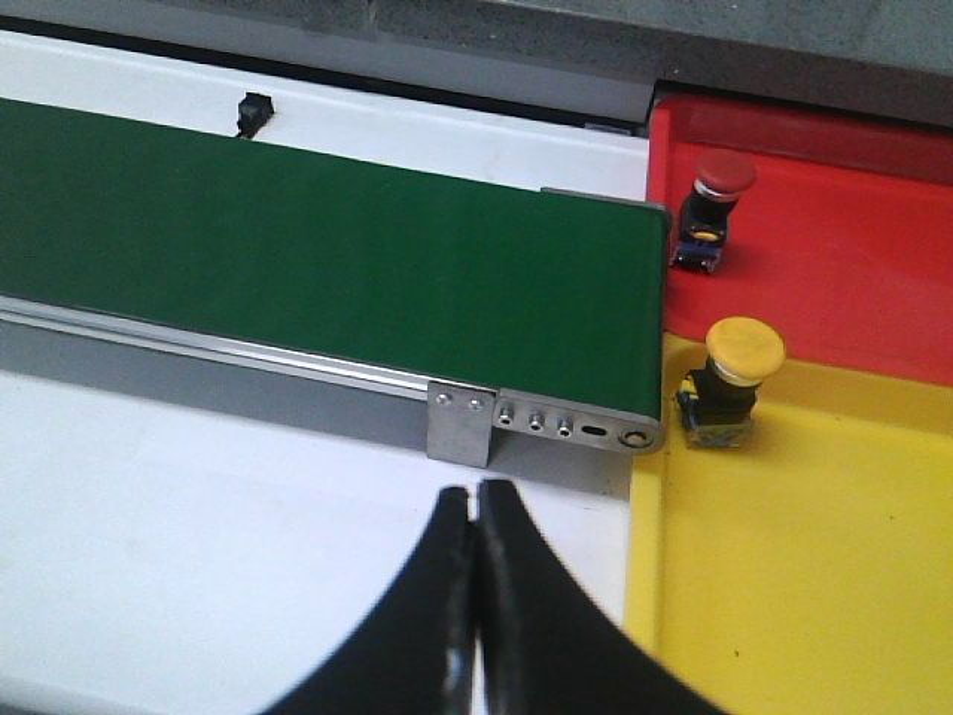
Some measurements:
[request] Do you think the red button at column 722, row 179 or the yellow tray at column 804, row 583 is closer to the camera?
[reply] the yellow tray
